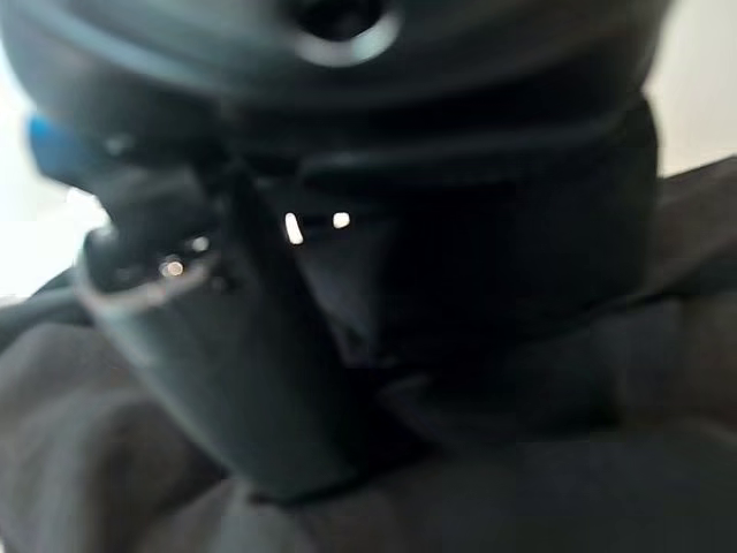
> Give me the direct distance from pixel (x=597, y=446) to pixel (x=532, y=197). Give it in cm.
6.1
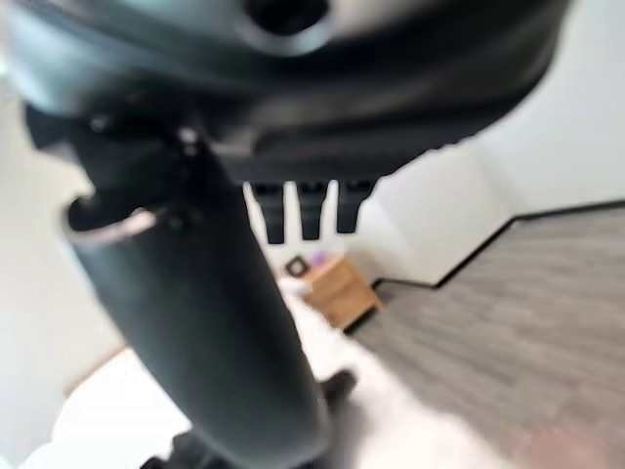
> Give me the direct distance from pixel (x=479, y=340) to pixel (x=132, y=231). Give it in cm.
145.8
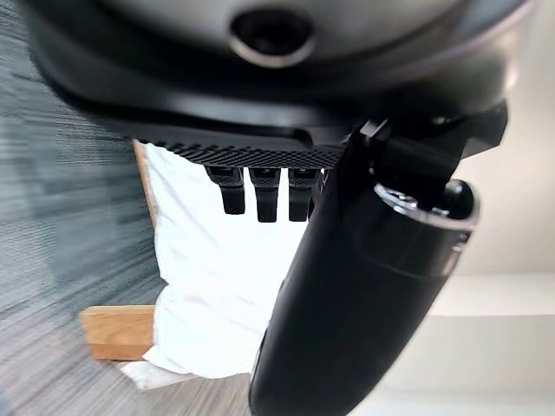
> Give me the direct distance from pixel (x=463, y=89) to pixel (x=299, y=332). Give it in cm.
7.0
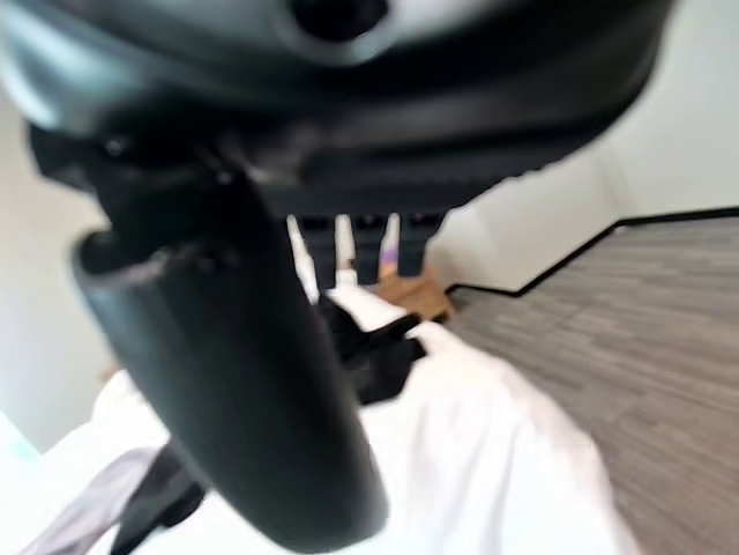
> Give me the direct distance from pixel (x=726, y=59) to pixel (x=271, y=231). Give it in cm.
179.0
